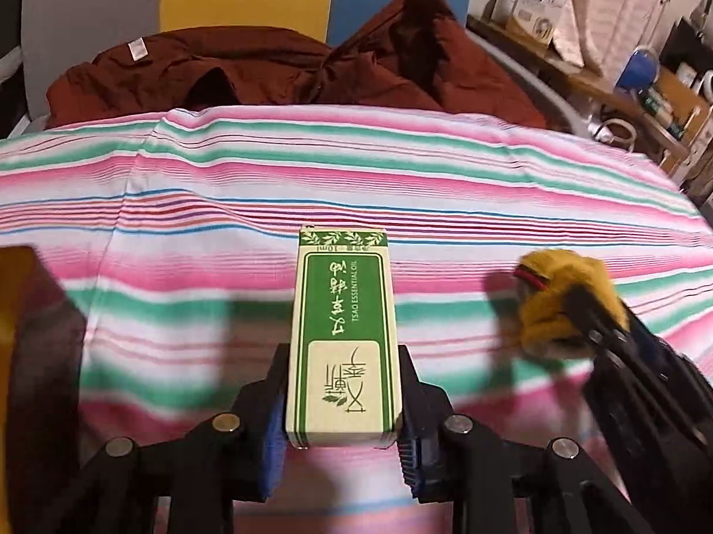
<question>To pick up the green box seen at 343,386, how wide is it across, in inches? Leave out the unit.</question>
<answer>1.2</answer>
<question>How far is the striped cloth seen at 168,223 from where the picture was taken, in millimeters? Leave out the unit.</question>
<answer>200</answer>
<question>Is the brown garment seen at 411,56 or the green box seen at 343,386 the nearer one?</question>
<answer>green box</answer>
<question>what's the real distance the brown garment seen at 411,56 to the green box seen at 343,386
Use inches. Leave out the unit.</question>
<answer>28.9</answer>
